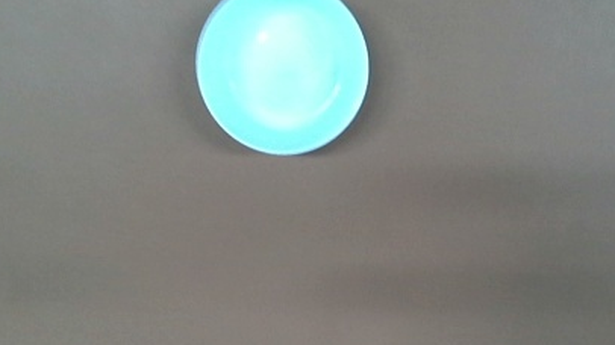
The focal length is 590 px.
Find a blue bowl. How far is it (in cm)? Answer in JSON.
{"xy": [282, 64], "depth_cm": 44.7}
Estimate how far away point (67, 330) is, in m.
0.516
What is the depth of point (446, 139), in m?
0.468
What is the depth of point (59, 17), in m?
0.445
